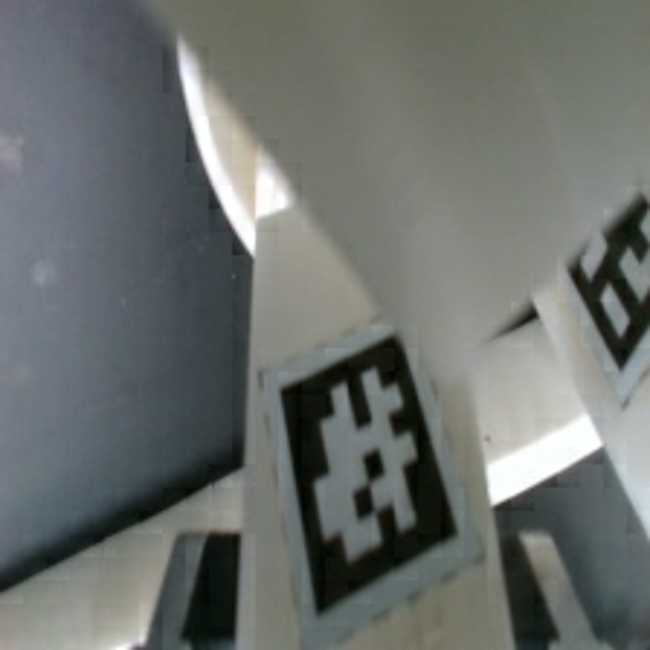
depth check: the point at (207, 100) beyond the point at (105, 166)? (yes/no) No.
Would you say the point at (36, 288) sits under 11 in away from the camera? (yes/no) Yes.
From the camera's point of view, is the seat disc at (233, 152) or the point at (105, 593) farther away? The point at (105, 593), it's more distant.
